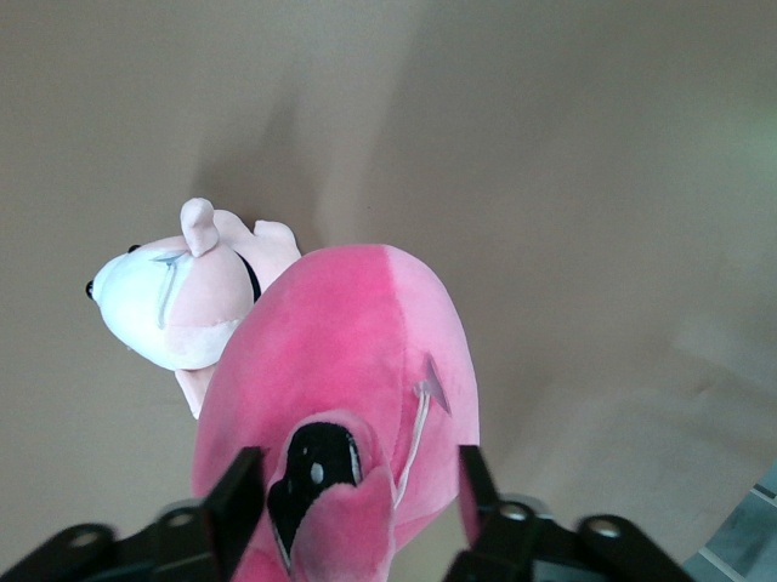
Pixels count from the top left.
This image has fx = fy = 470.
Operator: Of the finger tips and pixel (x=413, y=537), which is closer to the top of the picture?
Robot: the finger tips
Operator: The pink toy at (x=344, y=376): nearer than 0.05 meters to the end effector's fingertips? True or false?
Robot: true
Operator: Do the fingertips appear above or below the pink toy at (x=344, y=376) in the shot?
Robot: below
